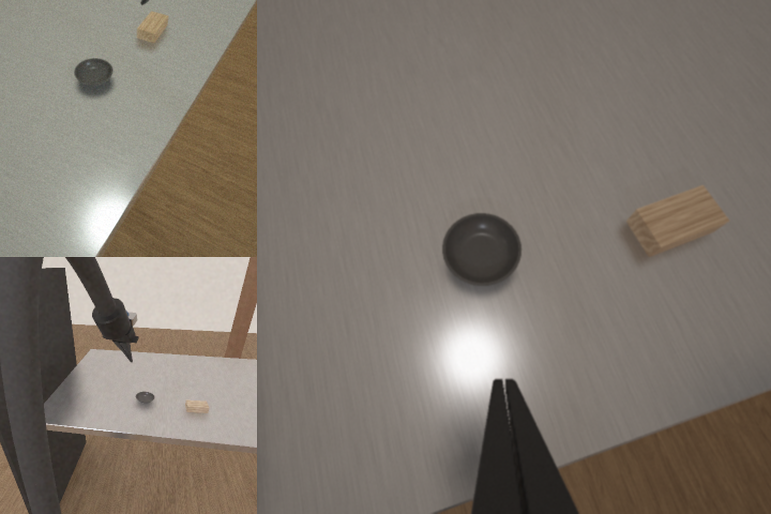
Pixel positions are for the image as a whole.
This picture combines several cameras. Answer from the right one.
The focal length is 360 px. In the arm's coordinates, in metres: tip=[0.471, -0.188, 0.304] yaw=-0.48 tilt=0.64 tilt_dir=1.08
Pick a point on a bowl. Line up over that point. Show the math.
Bowl: pixel (481, 250)
Where the gripper would land, going straight down: (479, 394)
Error right in the image ≈ 0.002 m
Error up in the image ≈ 0.139 m
Image right, in the arm's axes = (cos(yaw), sin(yaw)) = (cos(-0.48), sin(-0.48)) = (0.887, -0.462)
Image up, in the arm's axes = (-sin(yaw), cos(yaw)) = (0.462, 0.887)
Move = error right × image right + error up × image up = 0.002 × (0.887, -0.462) + 0.139 × (0.462, 0.887) = (0.066, 0.122) m
New position = tip + move = (0.471, -0.188) + (0.066, 0.122) = (0.537, -0.066) m
Distance to move = √(0.066² + 0.122²) = 0.139 m
Lined up to begin with (within 0.02 m)? 0.139 ≥ 0.02, so no
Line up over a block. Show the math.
Block: pixel (676, 221)
Where the gripper would land, going straight down: (479, 394)
Error right in the image ≈ 0.194 m
Error up in the image ≈ 0.162 m
Image right, in the arm's axes = (cos(yaw), sin(yaw)) = (cos(-0.48), sin(-0.48)) = (0.887, -0.462)
Image up, in the arm's axes = (-sin(yaw), cos(yaw)) = (0.462, 0.887)
Move = error right × image right + error up × image up = 0.194 × (0.887, -0.462) + 0.162 × (0.462, 0.887) = (0.247, 0.054) m
New position = tip + move = (0.471, -0.188) + (0.247, 0.054) = (0.718, -0.134) m
Distance to move = √(0.247² + 0.054²) = 0.253 m
Lined up to begin with (within 0.02 m)? 0.253 ≥ 0.02, so no
